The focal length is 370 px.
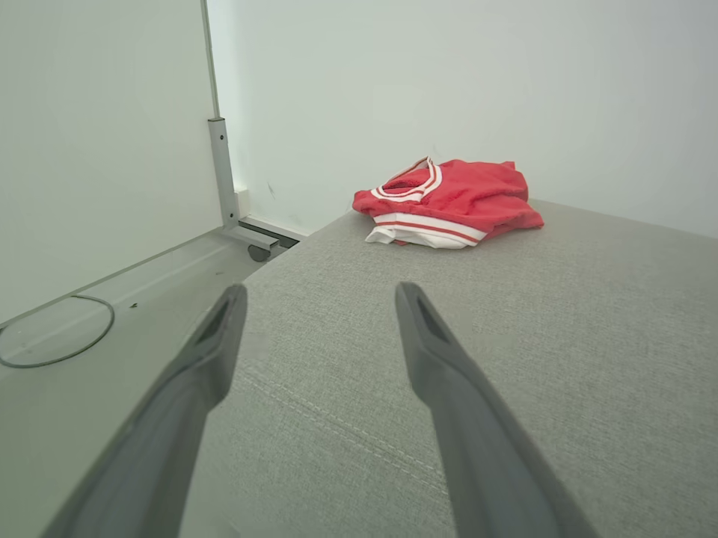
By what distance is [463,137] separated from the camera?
2.489ft

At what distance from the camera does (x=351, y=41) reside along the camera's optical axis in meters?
0.787

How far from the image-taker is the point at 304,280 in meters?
0.359

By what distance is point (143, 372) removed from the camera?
26.31 inches

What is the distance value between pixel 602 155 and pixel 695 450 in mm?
581

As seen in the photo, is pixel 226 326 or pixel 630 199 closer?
pixel 226 326

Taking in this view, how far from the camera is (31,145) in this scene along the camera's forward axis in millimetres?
582

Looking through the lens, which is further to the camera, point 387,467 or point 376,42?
point 376,42

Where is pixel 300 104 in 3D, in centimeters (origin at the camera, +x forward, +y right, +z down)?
(90.4, -14.6, -41.0)

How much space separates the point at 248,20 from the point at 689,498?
1.106 metres

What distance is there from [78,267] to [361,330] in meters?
0.736

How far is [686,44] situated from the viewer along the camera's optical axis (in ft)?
1.845

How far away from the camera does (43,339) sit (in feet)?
2.357

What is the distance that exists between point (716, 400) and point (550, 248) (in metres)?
0.193

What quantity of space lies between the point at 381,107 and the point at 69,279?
77.1cm

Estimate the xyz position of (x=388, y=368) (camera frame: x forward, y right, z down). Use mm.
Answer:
(270, 22, 74)

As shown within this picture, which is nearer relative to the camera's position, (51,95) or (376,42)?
(51,95)

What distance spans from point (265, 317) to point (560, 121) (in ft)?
2.093

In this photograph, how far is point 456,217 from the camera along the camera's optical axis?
1.235ft

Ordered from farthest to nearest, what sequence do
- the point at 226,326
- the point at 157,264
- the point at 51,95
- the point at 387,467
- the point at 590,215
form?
the point at 157,264 > the point at 51,95 > the point at 590,215 > the point at 387,467 > the point at 226,326

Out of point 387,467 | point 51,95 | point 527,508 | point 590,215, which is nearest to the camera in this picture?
point 527,508

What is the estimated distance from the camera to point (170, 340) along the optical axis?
0.758 metres

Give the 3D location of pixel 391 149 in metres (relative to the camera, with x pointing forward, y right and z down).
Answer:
(0.837, 0.072, -0.270)
